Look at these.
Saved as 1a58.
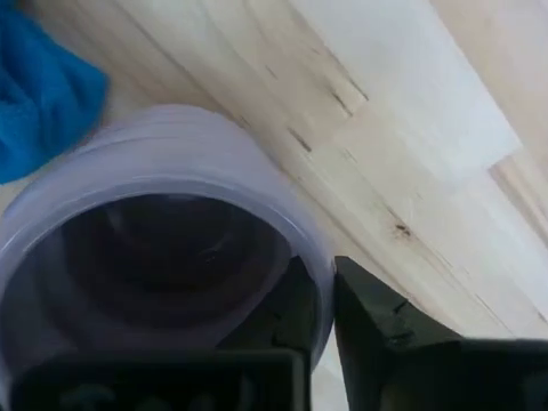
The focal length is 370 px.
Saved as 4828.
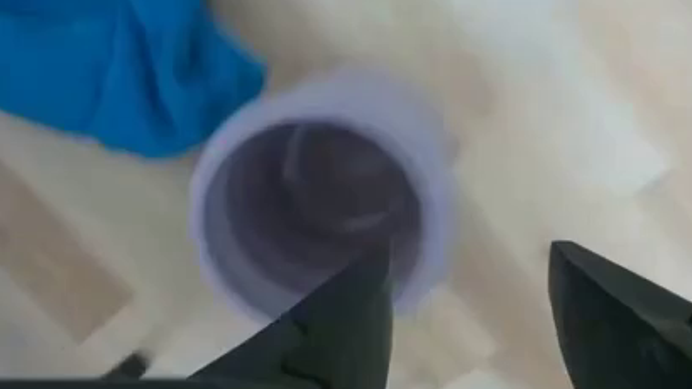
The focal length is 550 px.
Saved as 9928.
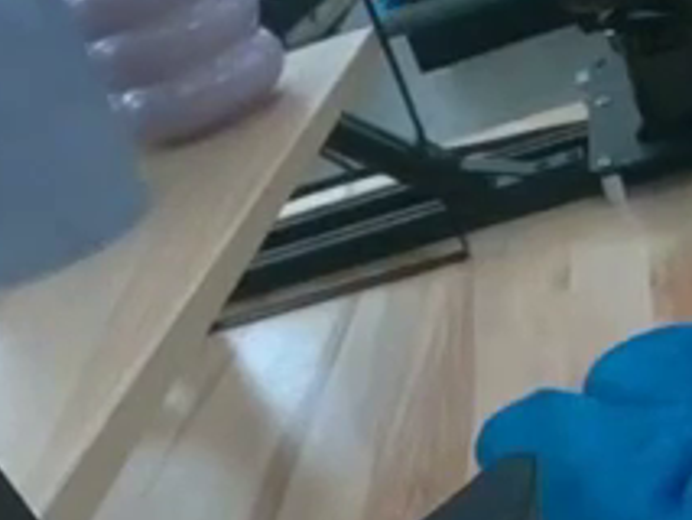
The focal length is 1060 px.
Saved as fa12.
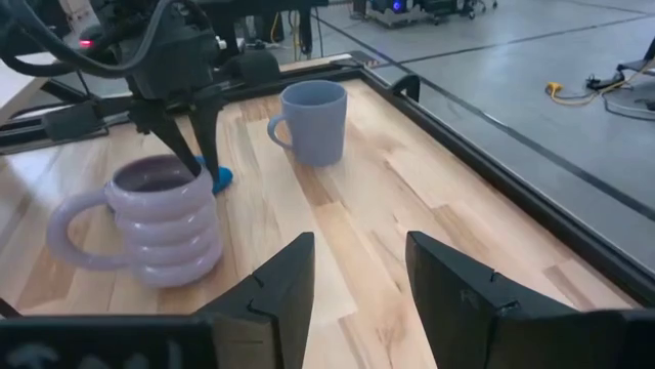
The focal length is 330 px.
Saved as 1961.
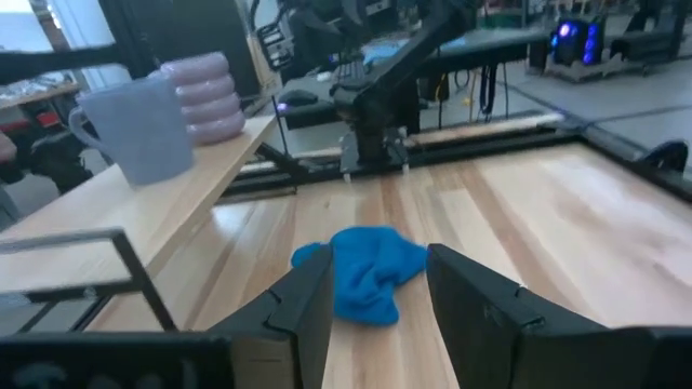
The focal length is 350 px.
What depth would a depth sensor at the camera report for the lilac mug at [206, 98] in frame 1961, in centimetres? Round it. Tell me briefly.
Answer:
Maybe 44 cm.
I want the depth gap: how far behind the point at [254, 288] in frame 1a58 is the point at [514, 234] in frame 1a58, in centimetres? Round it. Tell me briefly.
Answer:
The gap is 7 cm.
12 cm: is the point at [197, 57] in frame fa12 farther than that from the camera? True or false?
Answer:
True
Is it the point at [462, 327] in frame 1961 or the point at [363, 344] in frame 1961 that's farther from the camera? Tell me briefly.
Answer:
The point at [363, 344] in frame 1961, I'd say.
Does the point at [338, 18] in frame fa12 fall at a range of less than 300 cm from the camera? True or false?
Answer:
False
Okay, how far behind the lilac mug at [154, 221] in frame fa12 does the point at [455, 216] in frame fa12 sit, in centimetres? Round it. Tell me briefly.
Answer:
Close to 11 cm.
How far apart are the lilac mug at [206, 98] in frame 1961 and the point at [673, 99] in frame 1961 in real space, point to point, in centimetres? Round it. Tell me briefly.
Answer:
About 403 cm apart.
